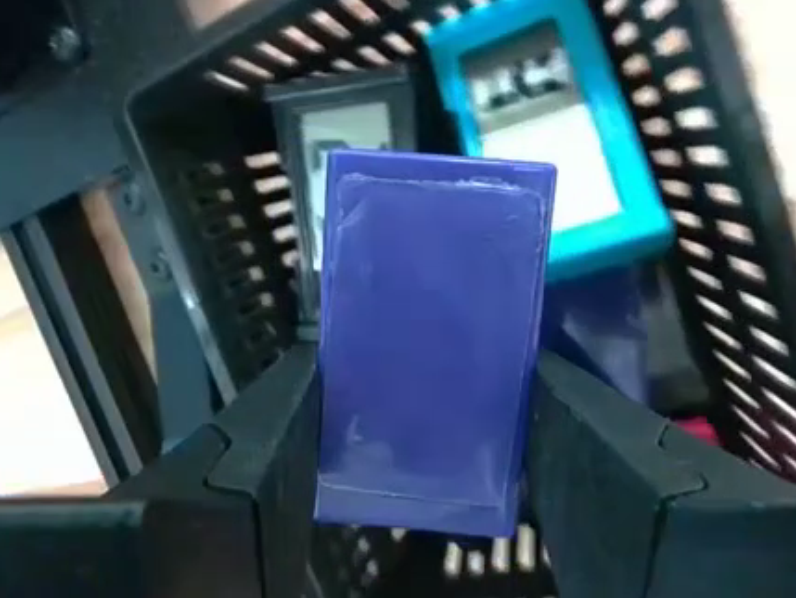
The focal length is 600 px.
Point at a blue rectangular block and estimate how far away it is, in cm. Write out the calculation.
Pixel: (438, 220)
Edges: (412, 527), (443, 157)
Size in pixels = √((443 - 412)² + (527 - 157)²) = 371 px
Real size ≈ 5.7 cm
Distance from the camera = focal length × real size / size in pixels = 600 × 5.7 / 371 = 9.2 cm
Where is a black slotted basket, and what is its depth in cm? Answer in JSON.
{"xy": [303, 32], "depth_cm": 12.6}
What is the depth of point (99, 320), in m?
0.201
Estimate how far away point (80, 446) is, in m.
0.240
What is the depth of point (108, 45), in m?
0.162
